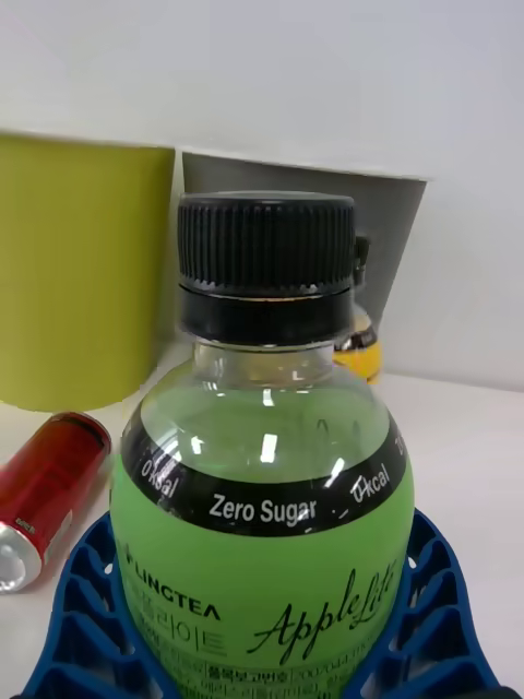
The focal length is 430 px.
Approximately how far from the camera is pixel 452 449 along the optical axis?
0.401 meters

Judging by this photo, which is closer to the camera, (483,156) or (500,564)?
(500,564)

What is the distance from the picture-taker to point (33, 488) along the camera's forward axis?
238 millimetres

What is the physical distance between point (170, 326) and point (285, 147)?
9.65 inches

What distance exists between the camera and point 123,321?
37.5 cm

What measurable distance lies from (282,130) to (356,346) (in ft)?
1.054

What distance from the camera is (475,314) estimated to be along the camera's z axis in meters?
0.487

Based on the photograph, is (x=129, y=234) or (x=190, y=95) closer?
(x=129, y=234)

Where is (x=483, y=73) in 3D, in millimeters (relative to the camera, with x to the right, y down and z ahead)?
(199, -248, 379)

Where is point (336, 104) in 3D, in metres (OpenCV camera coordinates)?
(0.072, -0.233, 0.402)

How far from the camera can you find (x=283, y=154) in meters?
0.427

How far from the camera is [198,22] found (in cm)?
38.0

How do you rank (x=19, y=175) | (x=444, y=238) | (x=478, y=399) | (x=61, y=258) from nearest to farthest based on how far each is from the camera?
(x=19, y=175) < (x=61, y=258) < (x=444, y=238) < (x=478, y=399)

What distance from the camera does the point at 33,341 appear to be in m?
0.346

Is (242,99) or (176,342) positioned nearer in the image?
(242,99)

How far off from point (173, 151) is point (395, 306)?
29.2 centimetres

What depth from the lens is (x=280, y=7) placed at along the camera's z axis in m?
0.370

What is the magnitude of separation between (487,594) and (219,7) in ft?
1.647

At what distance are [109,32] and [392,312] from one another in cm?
39.9

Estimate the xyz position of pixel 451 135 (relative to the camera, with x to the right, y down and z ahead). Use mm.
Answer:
(182, -205, 405)

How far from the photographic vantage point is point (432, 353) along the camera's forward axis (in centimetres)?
51.6

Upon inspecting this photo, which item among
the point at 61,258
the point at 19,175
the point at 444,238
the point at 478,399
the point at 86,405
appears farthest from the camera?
the point at 478,399

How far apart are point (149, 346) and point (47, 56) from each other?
0.291 meters
